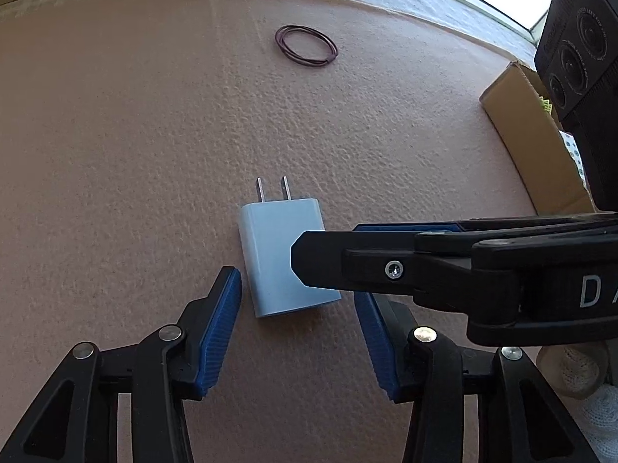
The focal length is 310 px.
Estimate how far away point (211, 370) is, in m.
0.073
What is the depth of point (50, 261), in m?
0.107
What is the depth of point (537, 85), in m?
0.284
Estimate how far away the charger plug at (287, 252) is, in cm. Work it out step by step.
True span ≈ 4.6 cm
Edges: (276, 200), (299, 309)
Apparent span = √((299 − 276)² + (309 − 200)²) = 111 px
Depth = focal length × true span ÷ apparent span = 310 × 4.6 ÷ 111 = 12.8 cm
